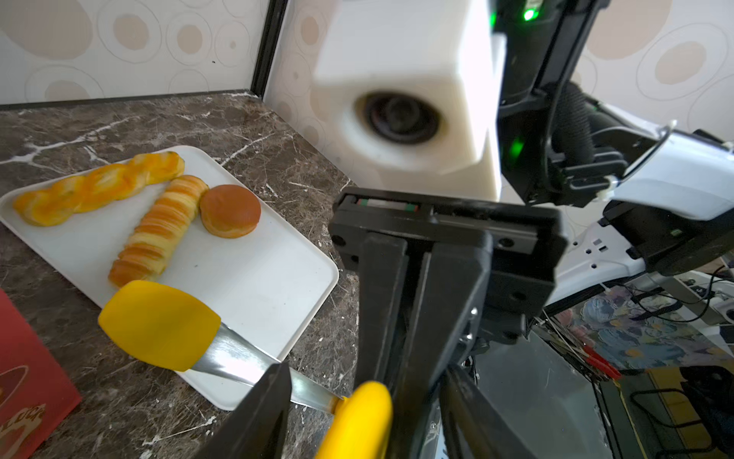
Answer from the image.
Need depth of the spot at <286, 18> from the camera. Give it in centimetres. 68.6 centimetres
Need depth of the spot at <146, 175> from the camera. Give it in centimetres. 40.3 centimetres
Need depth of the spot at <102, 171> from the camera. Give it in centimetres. 35.9 centimetres
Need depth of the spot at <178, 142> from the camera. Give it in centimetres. 50.1 centimetres
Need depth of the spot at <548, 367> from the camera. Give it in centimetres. 65.7 centimetres
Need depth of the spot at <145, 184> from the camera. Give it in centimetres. 40.4 centimetres
